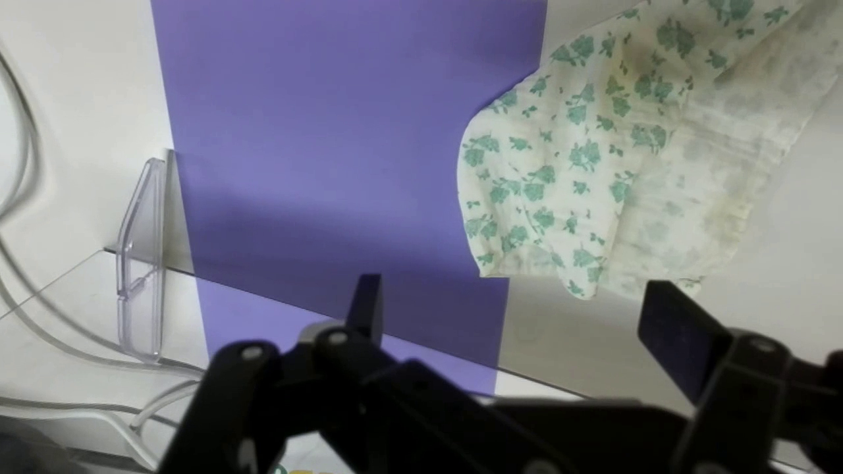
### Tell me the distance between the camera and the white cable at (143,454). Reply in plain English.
The camera sees the white cable at (143,454) at a depth of 46.4 centimetres.

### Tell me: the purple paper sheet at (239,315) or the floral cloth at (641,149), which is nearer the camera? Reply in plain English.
The purple paper sheet at (239,315) and the floral cloth at (641,149) differ in depth, and the closer of them is the floral cloth.

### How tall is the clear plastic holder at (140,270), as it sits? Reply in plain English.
In this pose, the height of the clear plastic holder at (140,270) is 4.3 centimetres.

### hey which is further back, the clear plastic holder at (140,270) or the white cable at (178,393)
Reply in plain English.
Out of the clear plastic holder at (140,270) and the white cable at (178,393), the one further from the camera is the white cable.

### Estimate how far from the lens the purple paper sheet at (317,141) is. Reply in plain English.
The range from the camera to the purple paper sheet at (317,141) is 34.8 centimetres.

